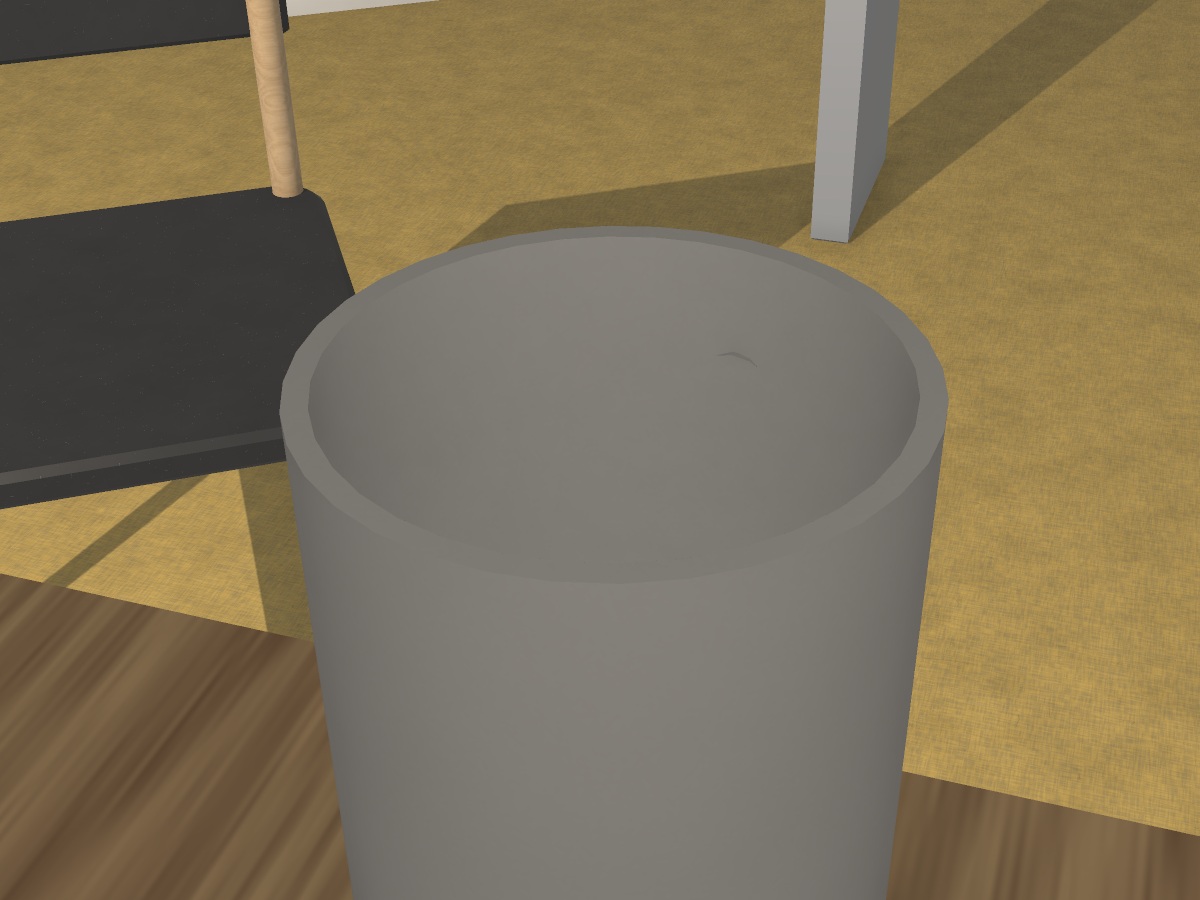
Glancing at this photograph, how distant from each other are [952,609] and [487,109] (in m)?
1.466

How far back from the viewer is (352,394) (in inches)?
7.60

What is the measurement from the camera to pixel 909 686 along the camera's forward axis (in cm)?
18.6

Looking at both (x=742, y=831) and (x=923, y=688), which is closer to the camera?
(x=742, y=831)

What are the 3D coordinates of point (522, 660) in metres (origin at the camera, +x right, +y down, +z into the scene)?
(-0.007, 0.020, 0.155)

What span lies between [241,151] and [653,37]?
0.857 m

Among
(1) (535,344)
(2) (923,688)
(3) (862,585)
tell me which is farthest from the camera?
(2) (923,688)

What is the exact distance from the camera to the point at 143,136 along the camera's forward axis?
9.009 ft

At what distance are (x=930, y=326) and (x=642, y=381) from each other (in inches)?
79.47

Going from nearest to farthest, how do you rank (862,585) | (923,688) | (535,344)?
1. (862,585)
2. (535,344)
3. (923,688)

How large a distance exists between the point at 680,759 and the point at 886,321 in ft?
0.189

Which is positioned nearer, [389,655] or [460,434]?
[389,655]

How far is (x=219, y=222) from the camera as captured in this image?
144.2cm

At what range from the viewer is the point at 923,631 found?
5.479 ft

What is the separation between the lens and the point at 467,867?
0.576ft

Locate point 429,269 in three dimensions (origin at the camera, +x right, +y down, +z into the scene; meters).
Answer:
(-0.021, -0.022, 0.199)

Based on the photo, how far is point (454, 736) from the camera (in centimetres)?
16.4

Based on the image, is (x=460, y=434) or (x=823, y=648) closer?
(x=823, y=648)

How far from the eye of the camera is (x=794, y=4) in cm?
323.5

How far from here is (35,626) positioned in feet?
0.971

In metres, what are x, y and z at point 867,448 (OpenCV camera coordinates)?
(0.033, 0.000, 0.198)

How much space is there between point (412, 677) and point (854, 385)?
0.067m
